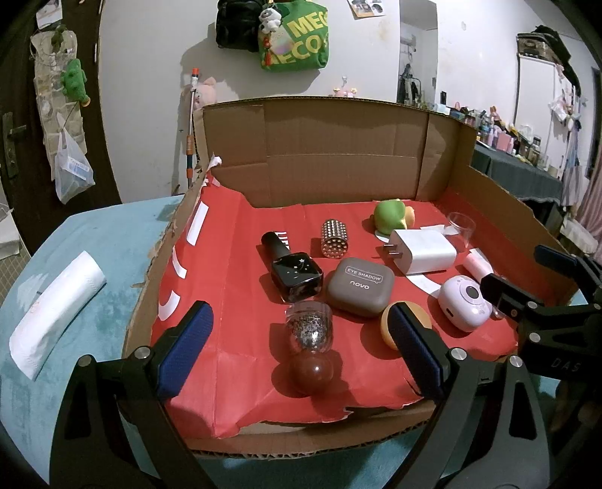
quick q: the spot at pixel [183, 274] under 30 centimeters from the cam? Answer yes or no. yes
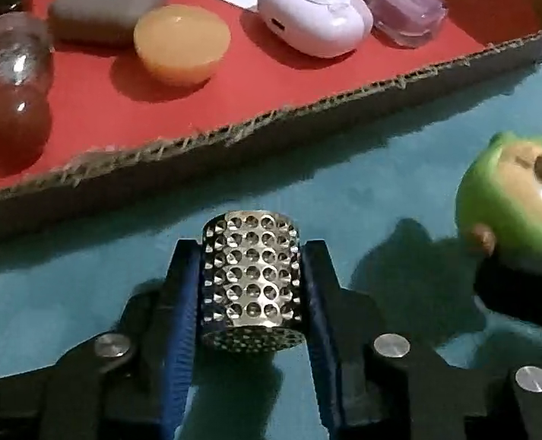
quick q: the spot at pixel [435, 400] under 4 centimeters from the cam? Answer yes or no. no
